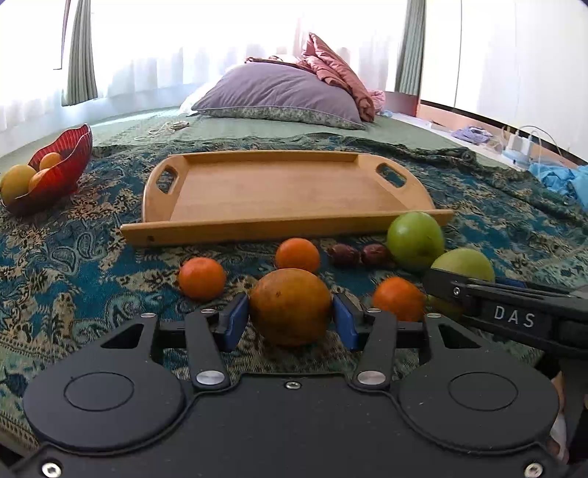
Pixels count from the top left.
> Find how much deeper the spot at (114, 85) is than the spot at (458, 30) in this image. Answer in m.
0.258
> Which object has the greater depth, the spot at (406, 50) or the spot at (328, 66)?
spot at (406, 50)
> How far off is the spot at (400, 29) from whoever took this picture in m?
1.431
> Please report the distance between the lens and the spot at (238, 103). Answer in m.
0.957
